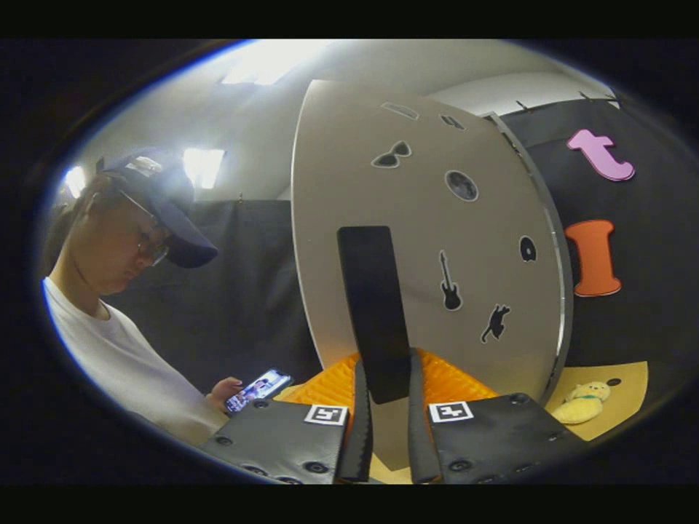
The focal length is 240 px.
The surface at (357,322) and the surface at (379,288) are 2.4 cm apart.
Measured from the camera, the surface at (325,380) is 10.6 cm away.
Measured point to point, the surface at (325,380) and the surface at (305,437) are 4.7 cm apart.
Between the surface at (297,155) and the surface at (390,307), the distance is 14.5 cm.
Comparing how far the surface at (305,437) and the surface at (379,288) are from the camera, the nearer is the surface at (305,437).
The range from the camera to the surface at (390,307) is 13.0 cm.
